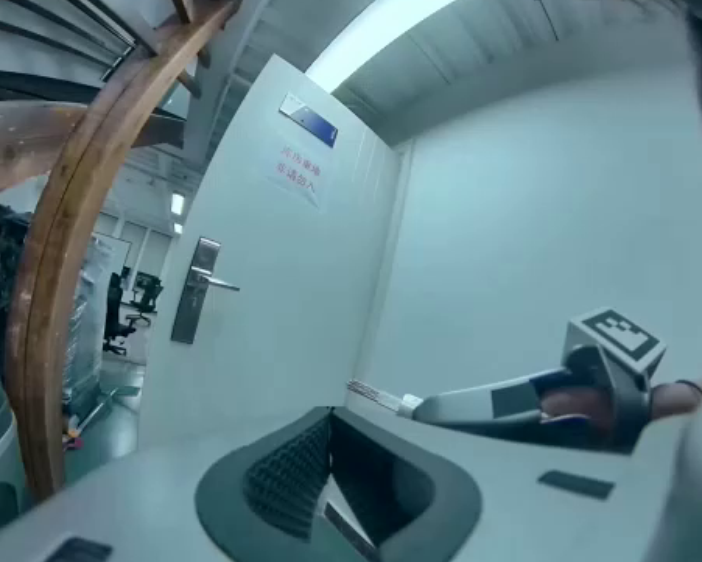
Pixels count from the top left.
**Straight-line distance, the surface at column 151, row 168 to the surface at column 266, row 495 in inches? Answer in JSON.**
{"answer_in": 165.6}

**farther from camera: the surface at column 374, row 161 or the surface at column 266, row 495? Answer in JSON.**
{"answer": "surface at column 374, row 161"}

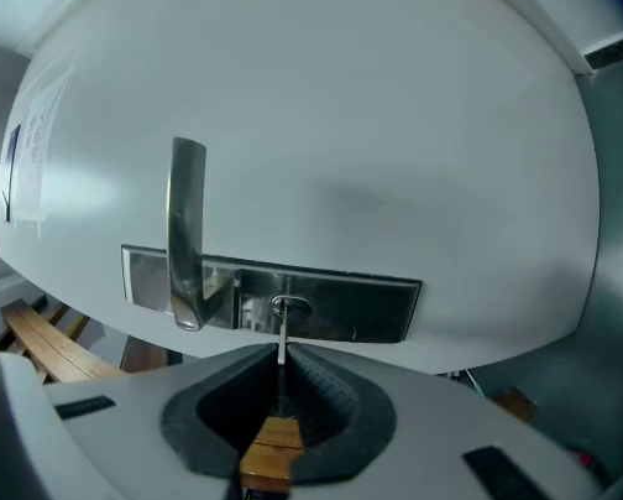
**Straight-line distance, the surface at column 398, row 187 to the surface at column 333, row 191 in inches? Answer in JSON.**
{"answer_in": 2.5}

